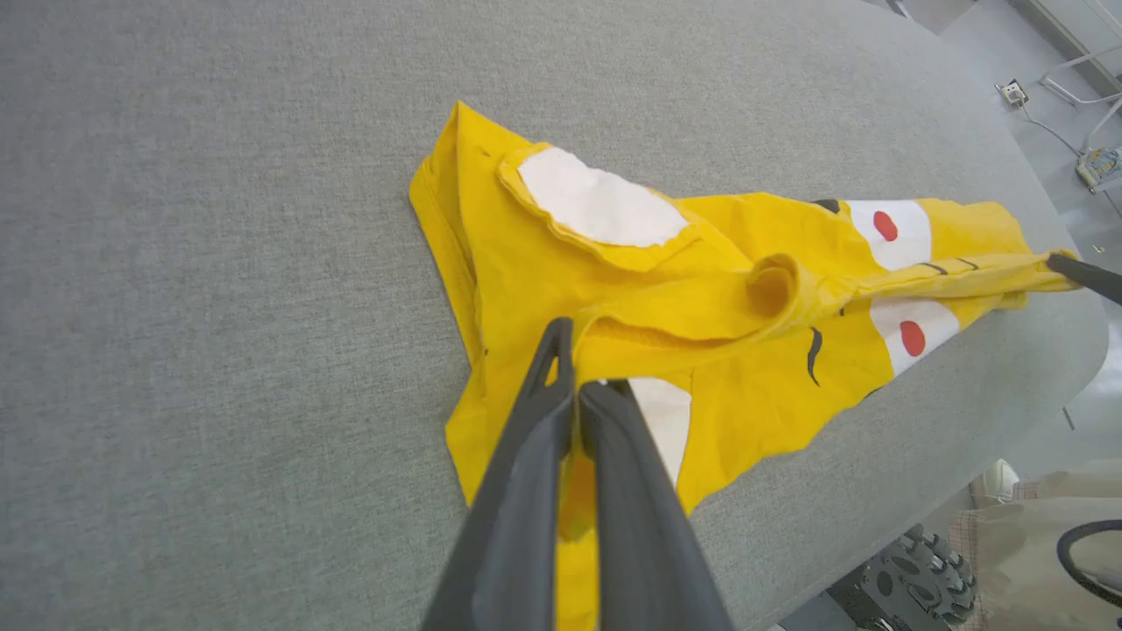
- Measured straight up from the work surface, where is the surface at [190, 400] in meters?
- ~0.000 m
